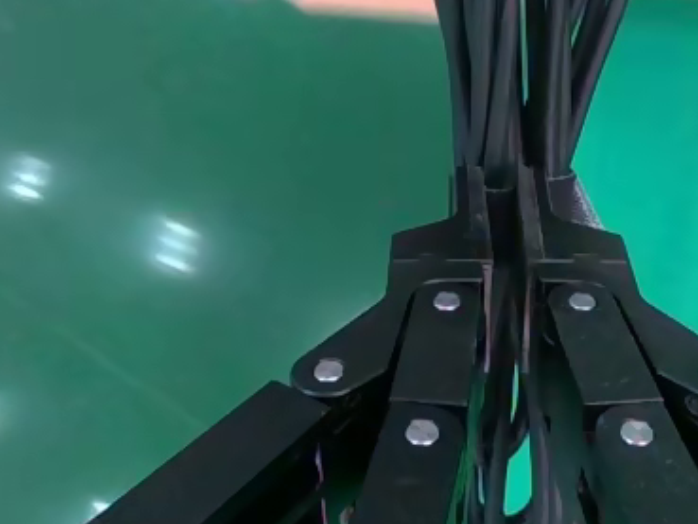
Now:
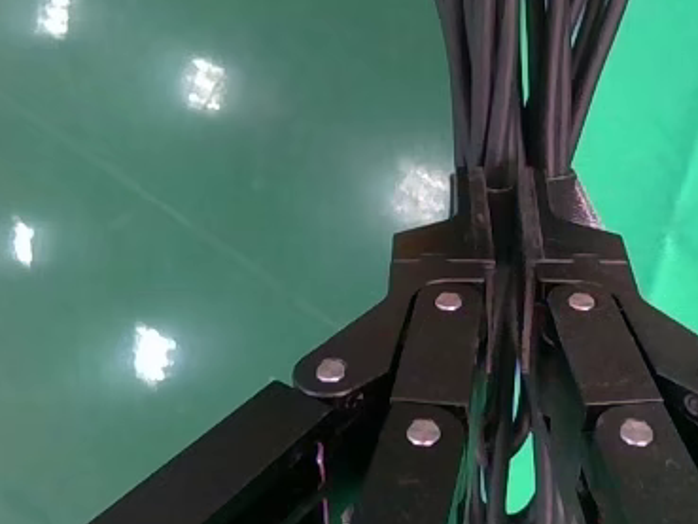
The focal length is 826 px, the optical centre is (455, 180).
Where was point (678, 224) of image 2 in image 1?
hidden
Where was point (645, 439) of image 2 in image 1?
on the gripper
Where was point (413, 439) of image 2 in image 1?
on the gripper
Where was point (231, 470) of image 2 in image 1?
on the gripper
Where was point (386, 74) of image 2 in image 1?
[358, 252]
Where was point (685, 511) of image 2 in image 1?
on the gripper
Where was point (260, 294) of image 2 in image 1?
hidden
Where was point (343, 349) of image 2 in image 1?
on the gripper
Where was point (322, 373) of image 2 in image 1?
on the gripper
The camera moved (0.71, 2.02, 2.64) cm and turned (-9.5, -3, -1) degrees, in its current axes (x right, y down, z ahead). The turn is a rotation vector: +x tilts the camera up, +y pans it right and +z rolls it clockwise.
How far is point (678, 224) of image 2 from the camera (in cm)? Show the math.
Match in image 1: hidden, so can't triangulate
Estimated depth ~ 38.4 cm
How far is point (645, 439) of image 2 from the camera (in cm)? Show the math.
Match in image 1: it moves with the camera, so can't triangulate
Estimated depth ~ 9.2 cm
